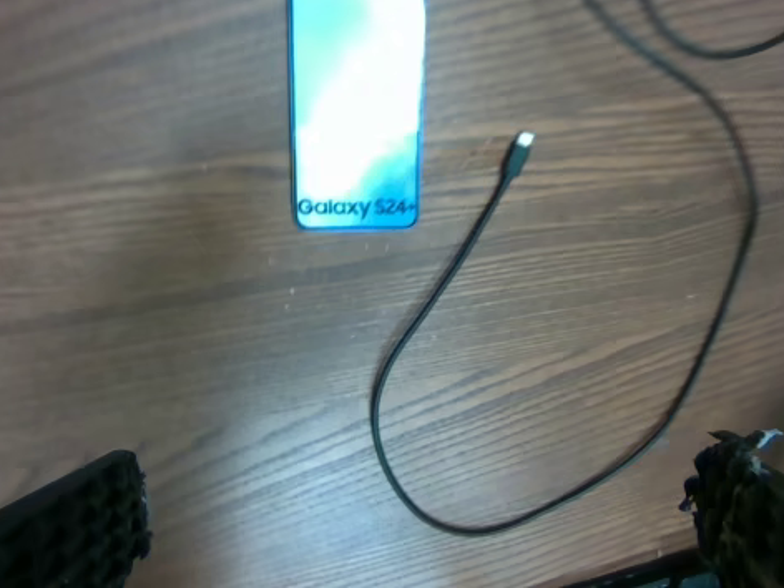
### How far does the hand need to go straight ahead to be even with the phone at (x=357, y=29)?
Approx. 26.2 cm.

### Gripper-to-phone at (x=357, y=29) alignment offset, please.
Left by 2.6 cm, up by 7.1 cm.

